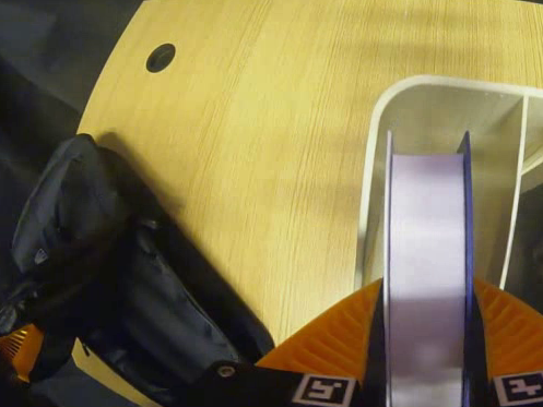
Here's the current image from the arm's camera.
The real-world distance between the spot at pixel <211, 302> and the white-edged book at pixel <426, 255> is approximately 290 mm.
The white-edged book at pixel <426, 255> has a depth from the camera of 126 mm.
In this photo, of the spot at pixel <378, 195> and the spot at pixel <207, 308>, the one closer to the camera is the spot at pixel <378, 195>.
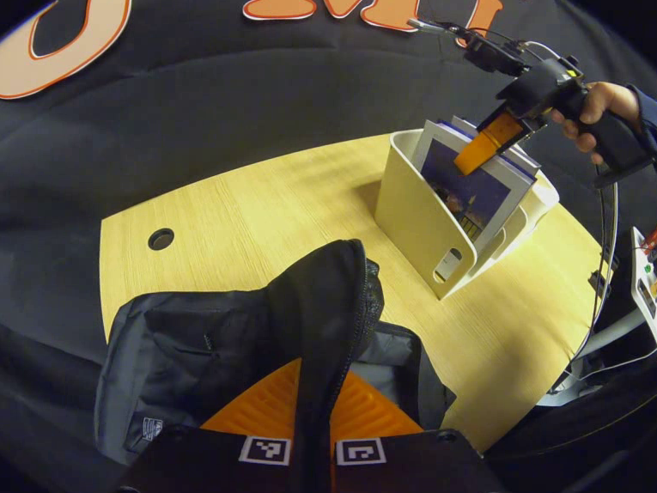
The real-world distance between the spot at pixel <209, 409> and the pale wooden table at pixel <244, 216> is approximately 400 mm.
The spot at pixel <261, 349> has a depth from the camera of 295 mm.
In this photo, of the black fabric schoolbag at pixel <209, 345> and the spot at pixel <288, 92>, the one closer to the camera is the black fabric schoolbag at pixel <209, 345>.
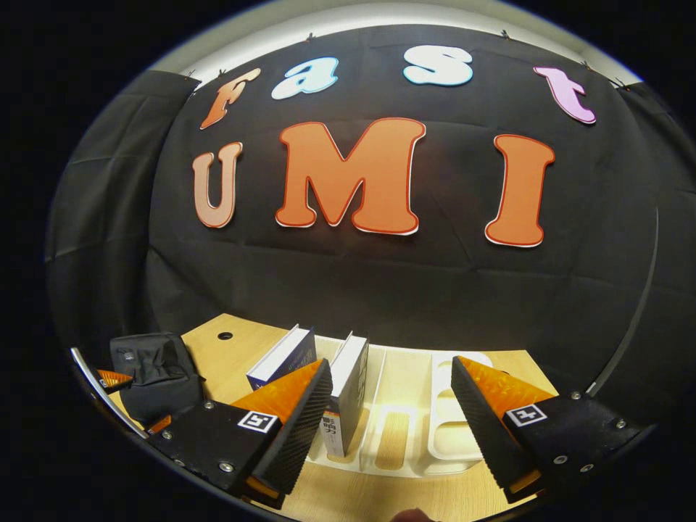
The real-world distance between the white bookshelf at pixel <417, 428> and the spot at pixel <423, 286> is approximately 356 mm.
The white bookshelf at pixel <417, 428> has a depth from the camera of 309 mm.
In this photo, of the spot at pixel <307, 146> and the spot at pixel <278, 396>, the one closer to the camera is the spot at pixel <278, 396>.
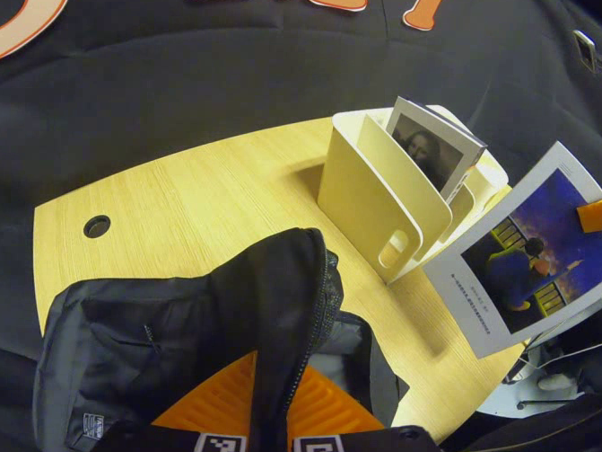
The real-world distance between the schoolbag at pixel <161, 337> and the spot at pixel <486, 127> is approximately 1192 mm.
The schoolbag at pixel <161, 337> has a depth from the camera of 280 mm.
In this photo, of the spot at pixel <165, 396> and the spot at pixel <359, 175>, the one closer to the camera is the spot at pixel <165, 396>.
